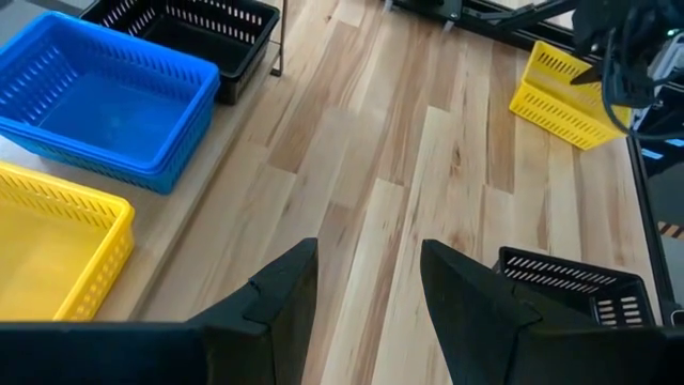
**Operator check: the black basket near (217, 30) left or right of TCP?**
left

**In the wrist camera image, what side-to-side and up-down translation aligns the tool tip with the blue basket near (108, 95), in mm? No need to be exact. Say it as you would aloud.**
left two hundred forty millimetres, up thirty-three millimetres

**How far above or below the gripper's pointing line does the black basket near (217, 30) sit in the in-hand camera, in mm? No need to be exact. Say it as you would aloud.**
up one hundred one millimetres

